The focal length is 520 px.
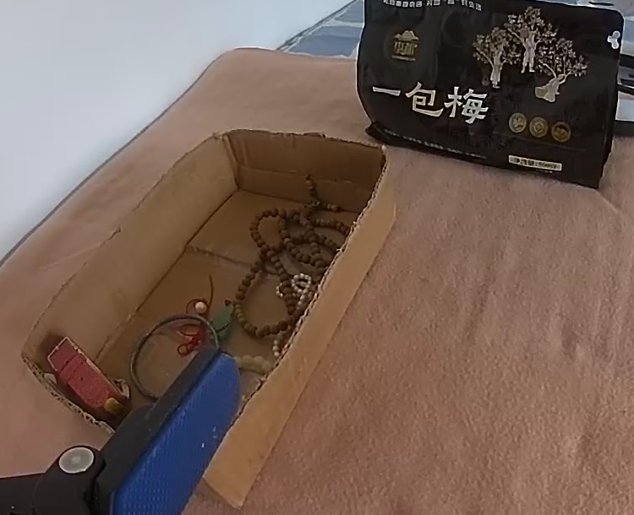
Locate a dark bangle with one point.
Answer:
[150,358]

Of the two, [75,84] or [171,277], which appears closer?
[171,277]

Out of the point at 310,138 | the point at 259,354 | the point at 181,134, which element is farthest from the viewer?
the point at 181,134

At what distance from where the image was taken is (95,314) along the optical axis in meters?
0.359

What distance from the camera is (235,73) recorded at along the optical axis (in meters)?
0.664

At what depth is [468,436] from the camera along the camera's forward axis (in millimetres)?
269

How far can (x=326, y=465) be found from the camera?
27.8 cm

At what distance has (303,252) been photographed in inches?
15.62

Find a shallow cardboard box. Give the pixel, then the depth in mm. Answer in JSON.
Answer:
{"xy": [328, 290], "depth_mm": 301}

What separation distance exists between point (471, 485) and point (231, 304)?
20.6 cm

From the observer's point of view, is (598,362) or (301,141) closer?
(598,362)

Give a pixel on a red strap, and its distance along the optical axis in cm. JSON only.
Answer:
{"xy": [79, 371], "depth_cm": 28.7}

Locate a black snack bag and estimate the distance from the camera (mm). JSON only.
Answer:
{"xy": [489, 88], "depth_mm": 408}

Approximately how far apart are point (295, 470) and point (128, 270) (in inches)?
7.79

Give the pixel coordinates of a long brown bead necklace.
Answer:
[286, 248]

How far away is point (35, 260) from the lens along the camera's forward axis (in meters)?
0.470

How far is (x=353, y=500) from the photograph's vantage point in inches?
10.19

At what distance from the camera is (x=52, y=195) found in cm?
53.9

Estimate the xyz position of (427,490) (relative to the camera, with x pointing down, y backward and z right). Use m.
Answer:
(0.124, -0.253, 0.052)

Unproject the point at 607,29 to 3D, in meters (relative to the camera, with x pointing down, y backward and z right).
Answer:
(-0.174, -0.324, 0.216)

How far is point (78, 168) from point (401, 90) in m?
0.380

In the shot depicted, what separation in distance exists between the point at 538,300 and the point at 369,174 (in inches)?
6.21
